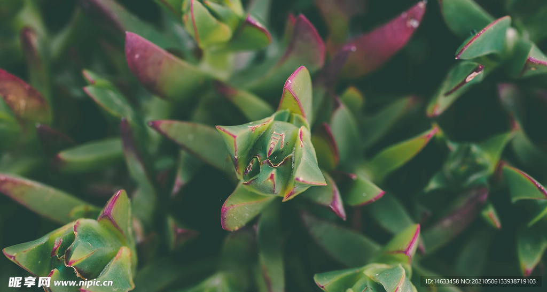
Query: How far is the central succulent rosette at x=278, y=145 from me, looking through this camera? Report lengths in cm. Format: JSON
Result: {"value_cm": 21.0}
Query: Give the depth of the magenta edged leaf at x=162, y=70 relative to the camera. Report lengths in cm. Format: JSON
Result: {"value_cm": 25.3}
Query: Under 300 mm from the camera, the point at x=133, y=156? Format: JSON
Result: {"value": true}
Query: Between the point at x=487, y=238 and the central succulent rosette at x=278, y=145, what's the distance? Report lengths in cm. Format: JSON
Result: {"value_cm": 13.1}
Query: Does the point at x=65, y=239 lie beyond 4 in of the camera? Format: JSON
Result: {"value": true}
